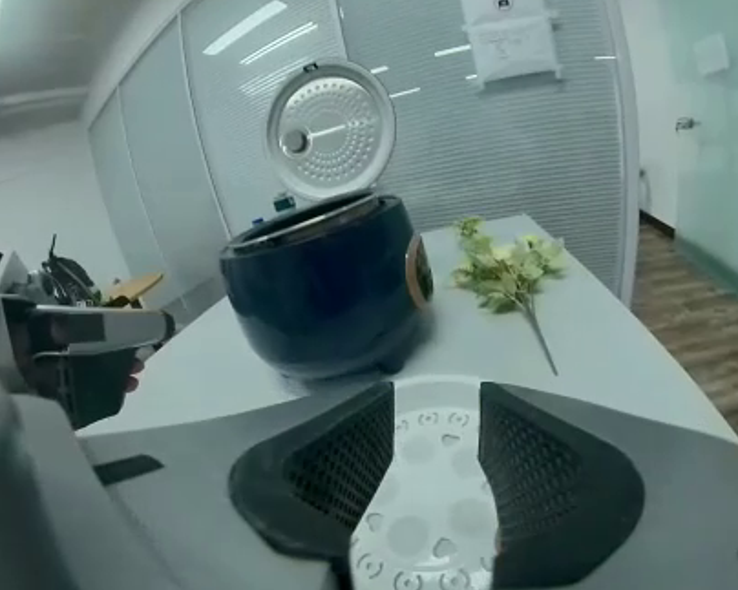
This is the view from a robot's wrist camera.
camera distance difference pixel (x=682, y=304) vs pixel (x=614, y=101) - 32.6 centimeters.
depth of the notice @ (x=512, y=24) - 60.2 centimeters.
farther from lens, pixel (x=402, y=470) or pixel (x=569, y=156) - Pixel (x=569, y=156).
